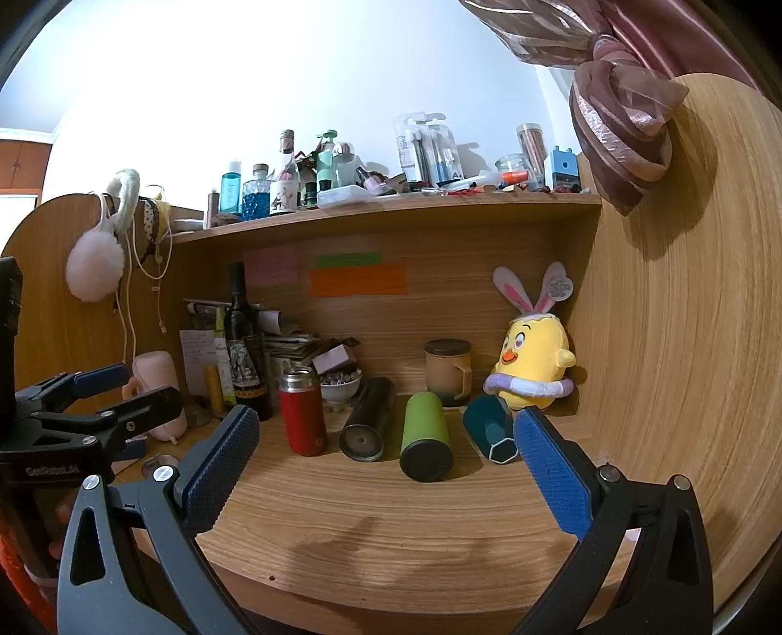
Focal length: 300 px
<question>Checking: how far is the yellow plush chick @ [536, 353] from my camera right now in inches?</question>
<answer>18.1 in</answer>
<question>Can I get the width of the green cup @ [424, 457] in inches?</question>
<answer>2.2 in</answer>
